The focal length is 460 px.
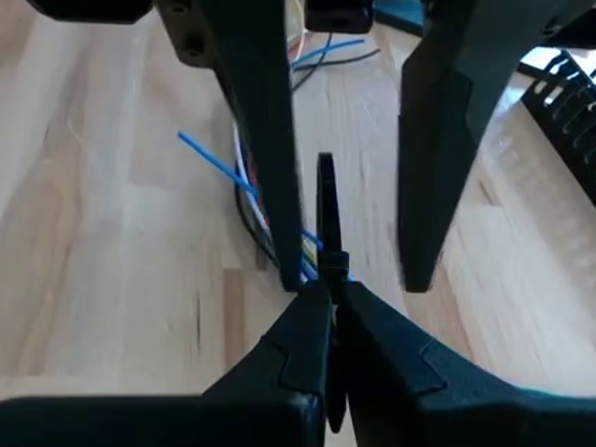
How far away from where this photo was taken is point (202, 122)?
251 mm

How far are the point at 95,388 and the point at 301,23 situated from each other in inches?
11.00

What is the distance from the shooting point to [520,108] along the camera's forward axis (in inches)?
14.22

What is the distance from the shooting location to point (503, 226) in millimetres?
276

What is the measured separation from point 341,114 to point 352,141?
0.023 metres

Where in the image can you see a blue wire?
(210, 158)

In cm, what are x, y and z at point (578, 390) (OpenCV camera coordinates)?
(13.7, 8.2, 22.5)

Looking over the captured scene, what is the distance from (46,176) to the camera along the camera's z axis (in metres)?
0.205

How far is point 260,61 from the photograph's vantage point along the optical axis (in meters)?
0.096

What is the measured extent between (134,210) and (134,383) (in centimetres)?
7.8

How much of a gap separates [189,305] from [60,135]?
0.107 meters

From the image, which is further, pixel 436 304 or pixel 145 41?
pixel 145 41

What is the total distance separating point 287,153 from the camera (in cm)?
10.1

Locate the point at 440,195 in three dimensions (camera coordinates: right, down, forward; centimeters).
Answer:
(3.3, -0.7, 10.6)

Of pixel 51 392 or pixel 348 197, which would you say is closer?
pixel 51 392

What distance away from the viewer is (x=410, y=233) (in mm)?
111

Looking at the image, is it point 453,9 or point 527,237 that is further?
point 527,237

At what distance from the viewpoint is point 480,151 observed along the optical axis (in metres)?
0.313
